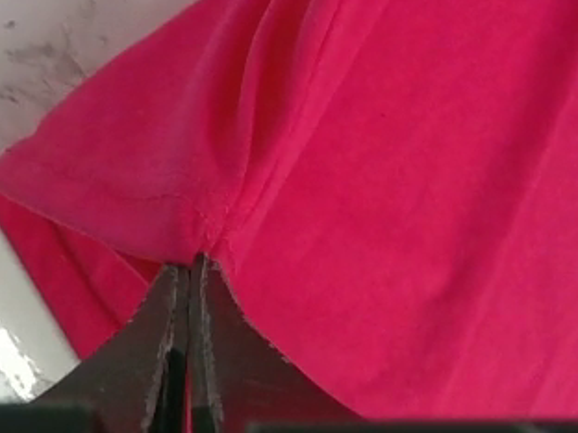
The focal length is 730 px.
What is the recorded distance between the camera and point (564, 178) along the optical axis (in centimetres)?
34.4

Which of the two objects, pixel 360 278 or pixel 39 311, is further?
pixel 360 278

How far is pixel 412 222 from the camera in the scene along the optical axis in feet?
1.023

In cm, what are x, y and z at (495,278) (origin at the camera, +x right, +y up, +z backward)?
(9.1, -2.7, -34.1)

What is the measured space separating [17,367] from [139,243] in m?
0.125

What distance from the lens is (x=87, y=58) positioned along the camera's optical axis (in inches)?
9.21

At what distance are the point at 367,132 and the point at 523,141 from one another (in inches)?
3.04

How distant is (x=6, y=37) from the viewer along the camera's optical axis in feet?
0.722

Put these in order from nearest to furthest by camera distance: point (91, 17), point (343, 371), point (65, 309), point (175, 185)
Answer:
point (175, 185) < point (91, 17) < point (65, 309) < point (343, 371)

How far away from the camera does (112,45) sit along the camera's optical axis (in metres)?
0.237

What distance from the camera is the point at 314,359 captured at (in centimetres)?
30.5

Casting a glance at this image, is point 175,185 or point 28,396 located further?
point 28,396

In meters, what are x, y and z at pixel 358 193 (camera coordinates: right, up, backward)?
(0.027, 0.009, -0.297)

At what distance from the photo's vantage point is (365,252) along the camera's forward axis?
305 mm

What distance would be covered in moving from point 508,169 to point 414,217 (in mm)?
50

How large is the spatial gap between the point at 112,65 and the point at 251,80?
0.070 m

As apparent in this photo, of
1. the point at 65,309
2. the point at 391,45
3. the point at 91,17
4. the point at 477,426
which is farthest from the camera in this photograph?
the point at 391,45

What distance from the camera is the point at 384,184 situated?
0.301 m

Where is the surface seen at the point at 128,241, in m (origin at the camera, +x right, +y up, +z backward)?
(-0.035, -0.005, -0.157)

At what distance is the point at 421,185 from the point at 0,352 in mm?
178

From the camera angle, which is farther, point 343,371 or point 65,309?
point 343,371

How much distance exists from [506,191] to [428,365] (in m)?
0.084

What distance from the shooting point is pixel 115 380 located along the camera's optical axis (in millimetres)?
84
